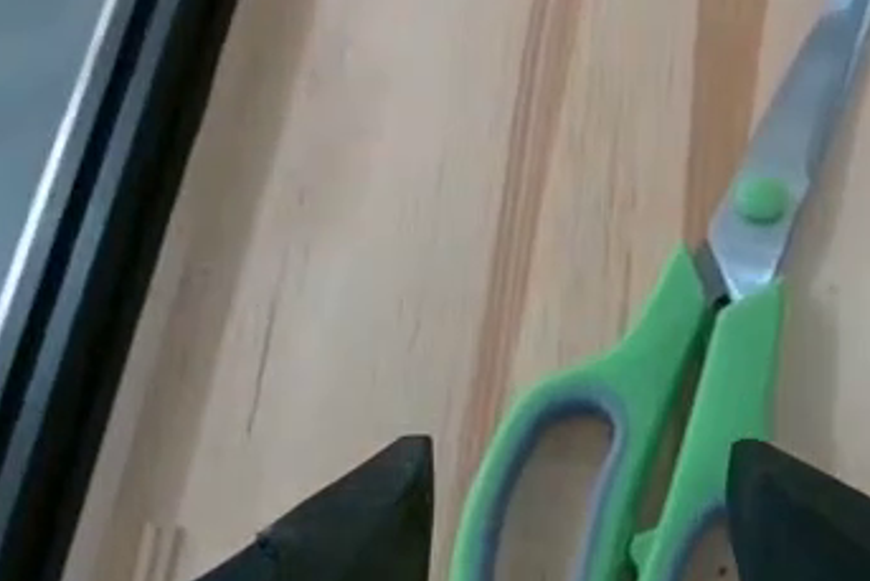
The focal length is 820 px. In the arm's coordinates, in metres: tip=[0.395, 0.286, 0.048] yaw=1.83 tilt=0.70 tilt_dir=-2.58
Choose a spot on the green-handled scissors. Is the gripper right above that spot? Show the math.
Green-handled scissors: pixel (681, 518)
Where the gripper would land: (635, 513)
Offset right in the image: about 0.009 m
Offset up in the image: about -0.001 m
Image right, in the arm's axes = (cos(yaw), sin(yaw)) = (cos(1.83), sin(1.83)) = (-0.256, 0.967)
Image up, in the arm's axes = (-sin(yaw), cos(yaw)) = (-0.967, -0.256)
Move = offset right * image right + offset up * image up = 0.009 * (-0.256, 0.967) + (-0.001) * (-0.967, -0.256) = (-0.001, 0.009) m
Target = tip + move = (0.395, 0.286) + (-0.001, 0.009) = (0.394, 0.295) m
Distance to move = sqrt((-0.001)^2 + 0.009^2) = 0.009 m
Lined up (within 0.02 m)? 0.009 < 0.02, so yes
